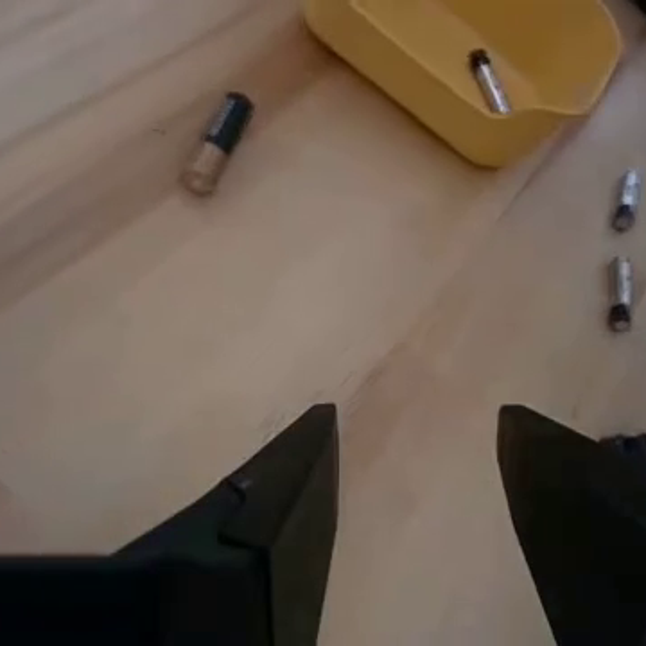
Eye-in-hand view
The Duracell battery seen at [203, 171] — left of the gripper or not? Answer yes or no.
yes
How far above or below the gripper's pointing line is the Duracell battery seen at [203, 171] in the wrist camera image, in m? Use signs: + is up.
0.035
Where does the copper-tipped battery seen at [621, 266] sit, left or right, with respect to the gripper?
right
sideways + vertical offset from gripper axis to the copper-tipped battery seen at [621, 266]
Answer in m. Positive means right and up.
[0.131, -0.022]
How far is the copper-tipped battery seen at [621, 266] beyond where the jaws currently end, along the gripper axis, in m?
0.216
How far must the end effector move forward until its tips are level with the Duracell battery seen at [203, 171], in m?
0.148
